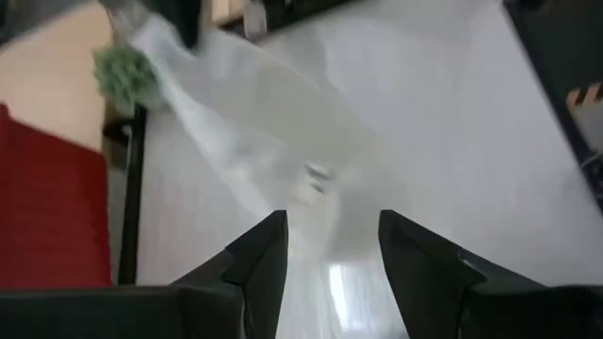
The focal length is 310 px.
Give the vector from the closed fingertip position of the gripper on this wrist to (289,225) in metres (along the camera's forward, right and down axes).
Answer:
(0.399, -0.034, 0.070)

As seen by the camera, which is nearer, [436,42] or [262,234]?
[262,234]

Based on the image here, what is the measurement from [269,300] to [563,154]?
1.588ft

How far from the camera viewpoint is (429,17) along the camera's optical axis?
0.546m

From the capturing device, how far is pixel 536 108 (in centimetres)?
43.3

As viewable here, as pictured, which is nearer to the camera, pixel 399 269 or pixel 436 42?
pixel 399 269

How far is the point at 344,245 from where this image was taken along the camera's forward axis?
468mm

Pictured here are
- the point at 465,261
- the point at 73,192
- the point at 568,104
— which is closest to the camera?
the point at 465,261

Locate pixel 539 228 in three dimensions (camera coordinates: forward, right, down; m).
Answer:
(0.387, 0.302, 0.072)

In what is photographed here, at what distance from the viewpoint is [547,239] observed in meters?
0.380

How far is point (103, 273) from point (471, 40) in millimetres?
768

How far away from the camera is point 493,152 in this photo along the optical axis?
0.436 meters

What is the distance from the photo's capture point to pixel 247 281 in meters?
0.061

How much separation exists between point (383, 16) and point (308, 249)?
0.457m

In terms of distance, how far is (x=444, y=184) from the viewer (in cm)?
44.5

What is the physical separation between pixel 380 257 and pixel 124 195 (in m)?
0.549

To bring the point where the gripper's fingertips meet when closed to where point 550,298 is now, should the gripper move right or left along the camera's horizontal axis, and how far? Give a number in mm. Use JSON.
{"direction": "right", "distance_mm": 22}

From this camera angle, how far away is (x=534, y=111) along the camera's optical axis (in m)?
0.433

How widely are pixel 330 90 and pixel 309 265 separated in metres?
0.314

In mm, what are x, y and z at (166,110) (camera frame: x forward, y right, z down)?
(718, -326, -146)

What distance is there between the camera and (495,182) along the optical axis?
1.385ft

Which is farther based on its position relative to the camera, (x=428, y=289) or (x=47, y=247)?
(x=47, y=247)

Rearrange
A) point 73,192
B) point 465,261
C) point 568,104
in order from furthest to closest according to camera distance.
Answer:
point 73,192, point 568,104, point 465,261

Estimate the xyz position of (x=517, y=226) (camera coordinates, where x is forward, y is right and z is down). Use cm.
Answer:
(39.6, 28.0, 7.1)

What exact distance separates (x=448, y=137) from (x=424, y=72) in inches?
5.01

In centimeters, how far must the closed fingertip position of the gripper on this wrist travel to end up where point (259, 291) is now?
4.6

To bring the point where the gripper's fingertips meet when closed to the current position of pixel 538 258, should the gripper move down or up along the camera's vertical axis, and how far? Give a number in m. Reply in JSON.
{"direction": "down", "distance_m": 0.089}
